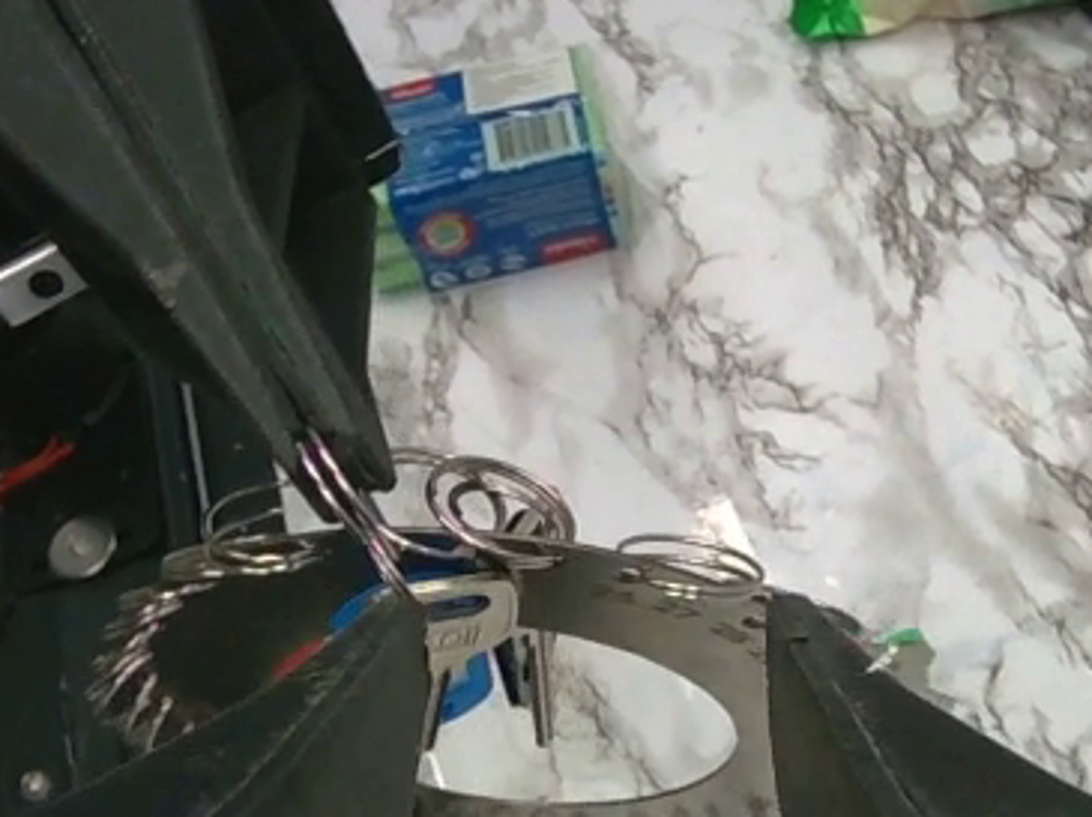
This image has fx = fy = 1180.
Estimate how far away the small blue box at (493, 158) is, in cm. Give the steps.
Real size ≈ 9.3 cm
Edges: (470, 67), (521, 270)
Size in pixels = √((521 − 470)² + (270 − 67)²) = 209 px
Depth = focal length × real size / size in pixels = 1180 × 9.3 / 209 = 52.5 cm
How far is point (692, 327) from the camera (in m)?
0.521
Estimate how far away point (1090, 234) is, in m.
0.517
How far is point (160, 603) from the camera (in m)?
0.188
